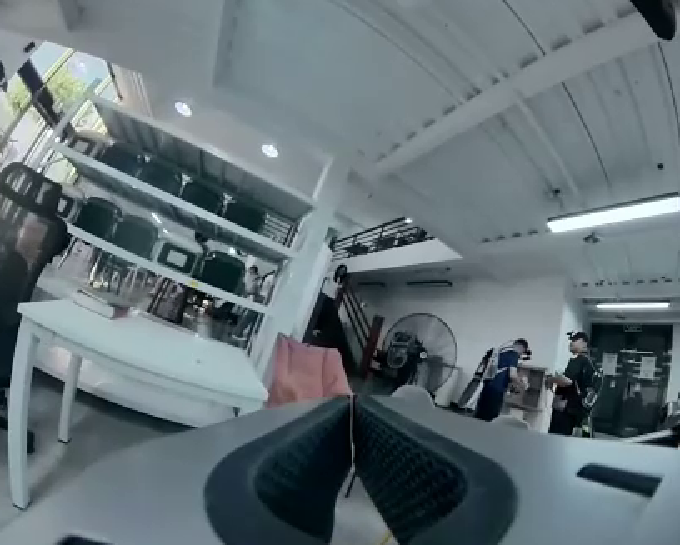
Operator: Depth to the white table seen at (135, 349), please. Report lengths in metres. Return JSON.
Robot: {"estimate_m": 0.70}
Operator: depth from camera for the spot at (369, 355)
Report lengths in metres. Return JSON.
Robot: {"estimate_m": 5.26}
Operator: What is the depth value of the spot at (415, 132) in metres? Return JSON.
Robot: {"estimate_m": 2.28}
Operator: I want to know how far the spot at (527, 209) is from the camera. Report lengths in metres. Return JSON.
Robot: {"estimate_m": 2.62}
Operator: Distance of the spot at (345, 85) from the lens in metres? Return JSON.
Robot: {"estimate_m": 2.02}
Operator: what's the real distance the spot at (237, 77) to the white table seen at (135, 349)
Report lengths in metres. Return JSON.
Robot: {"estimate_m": 2.78}
